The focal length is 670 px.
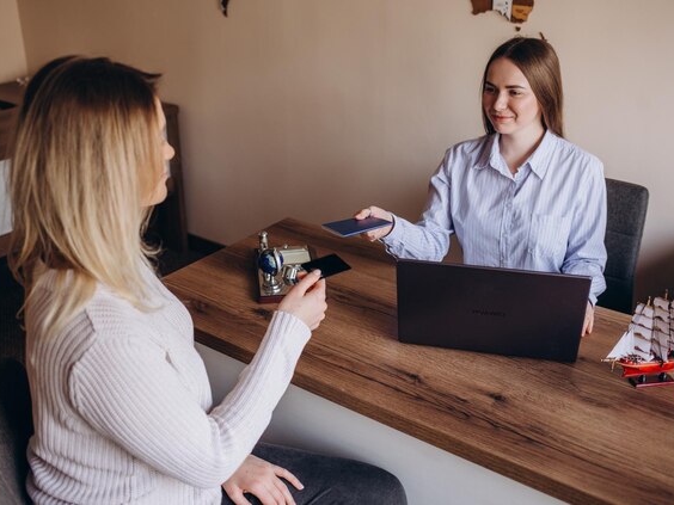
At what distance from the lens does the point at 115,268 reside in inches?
39.3

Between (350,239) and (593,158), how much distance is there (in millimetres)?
679

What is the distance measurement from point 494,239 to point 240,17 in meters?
1.60

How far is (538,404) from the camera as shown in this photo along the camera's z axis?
1.21 metres

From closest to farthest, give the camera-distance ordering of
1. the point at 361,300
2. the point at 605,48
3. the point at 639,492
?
the point at 639,492, the point at 361,300, the point at 605,48

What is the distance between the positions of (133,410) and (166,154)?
0.41 m

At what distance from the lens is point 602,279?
5.60 feet

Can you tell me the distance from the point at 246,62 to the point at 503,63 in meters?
1.48

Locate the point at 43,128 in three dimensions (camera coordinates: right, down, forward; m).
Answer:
(-0.41, -0.17, 0.94)

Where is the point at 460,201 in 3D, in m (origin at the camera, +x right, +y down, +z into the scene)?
(0.35, -0.15, 1.90)

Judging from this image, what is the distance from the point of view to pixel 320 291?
49.8 inches

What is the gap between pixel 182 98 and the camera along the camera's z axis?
321 centimetres

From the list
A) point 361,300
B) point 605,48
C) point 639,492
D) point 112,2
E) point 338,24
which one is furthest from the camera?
point 112,2

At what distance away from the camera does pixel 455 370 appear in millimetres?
1300

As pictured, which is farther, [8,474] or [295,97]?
[295,97]

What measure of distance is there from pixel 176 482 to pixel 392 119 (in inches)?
70.5

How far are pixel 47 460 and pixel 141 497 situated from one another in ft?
0.51

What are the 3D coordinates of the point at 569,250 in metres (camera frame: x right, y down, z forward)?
(0.62, -0.01, 1.78)

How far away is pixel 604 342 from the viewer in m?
1.40

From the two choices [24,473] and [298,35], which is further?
[298,35]

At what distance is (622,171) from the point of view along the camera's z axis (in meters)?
2.16

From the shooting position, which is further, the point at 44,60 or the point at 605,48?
the point at 44,60

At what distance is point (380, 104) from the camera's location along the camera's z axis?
2597 millimetres
